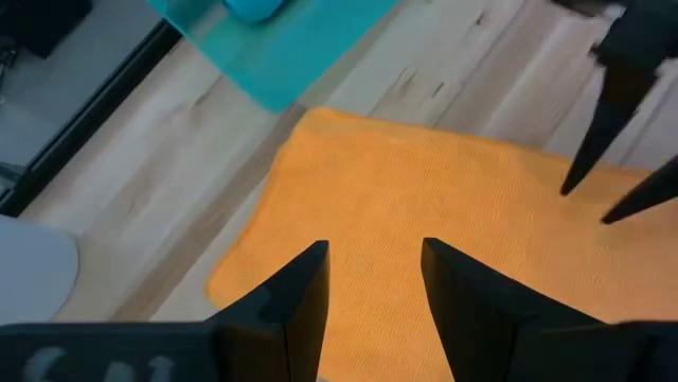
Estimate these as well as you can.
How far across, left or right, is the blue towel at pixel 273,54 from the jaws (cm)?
8.4 centimetres to the left

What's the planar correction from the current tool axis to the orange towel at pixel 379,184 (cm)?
2.0 centimetres to the right, 3.1 centimetres down

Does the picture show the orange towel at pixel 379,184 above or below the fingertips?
above

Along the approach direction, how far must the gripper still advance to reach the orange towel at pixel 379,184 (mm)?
167 millimetres

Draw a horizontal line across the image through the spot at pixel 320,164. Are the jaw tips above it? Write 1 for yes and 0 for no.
0

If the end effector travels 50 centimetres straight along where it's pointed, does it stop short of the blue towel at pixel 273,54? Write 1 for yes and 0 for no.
0

